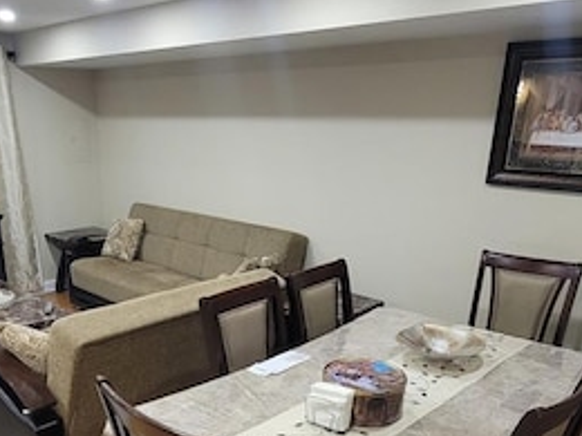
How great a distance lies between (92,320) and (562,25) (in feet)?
8.57

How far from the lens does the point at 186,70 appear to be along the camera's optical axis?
16.4ft

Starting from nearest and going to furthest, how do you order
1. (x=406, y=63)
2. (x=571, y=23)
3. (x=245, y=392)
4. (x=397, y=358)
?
(x=245, y=392), (x=397, y=358), (x=571, y=23), (x=406, y=63)

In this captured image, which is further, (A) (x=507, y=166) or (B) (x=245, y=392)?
(A) (x=507, y=166)

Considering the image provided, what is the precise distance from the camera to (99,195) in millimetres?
6036

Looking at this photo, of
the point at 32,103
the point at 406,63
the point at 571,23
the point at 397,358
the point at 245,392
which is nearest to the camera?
the point at 245,392

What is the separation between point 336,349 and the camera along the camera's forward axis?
2254 mm

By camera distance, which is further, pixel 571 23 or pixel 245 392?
pixel 571 23

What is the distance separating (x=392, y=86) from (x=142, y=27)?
1705 millimetres

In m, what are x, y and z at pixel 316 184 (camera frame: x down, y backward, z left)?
(-0.18, -4.24, -0.15)

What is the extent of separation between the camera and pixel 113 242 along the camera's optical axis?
5.14 meters

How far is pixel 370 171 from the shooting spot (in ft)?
12.9

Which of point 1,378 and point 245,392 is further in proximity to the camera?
point 1,378

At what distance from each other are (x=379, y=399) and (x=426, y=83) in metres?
2.44

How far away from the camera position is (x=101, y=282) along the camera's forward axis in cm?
459

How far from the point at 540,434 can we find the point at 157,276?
363 centimetres

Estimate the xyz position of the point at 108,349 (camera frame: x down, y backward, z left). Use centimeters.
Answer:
(52, -211, 72)

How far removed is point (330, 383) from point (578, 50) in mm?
2282

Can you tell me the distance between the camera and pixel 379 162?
12.8ft

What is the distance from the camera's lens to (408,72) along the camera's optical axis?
3752 mm

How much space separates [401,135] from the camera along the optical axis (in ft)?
12.5

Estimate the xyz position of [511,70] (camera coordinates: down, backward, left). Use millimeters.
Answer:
(-689, -3342, -1091)

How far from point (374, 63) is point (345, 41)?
0.24m
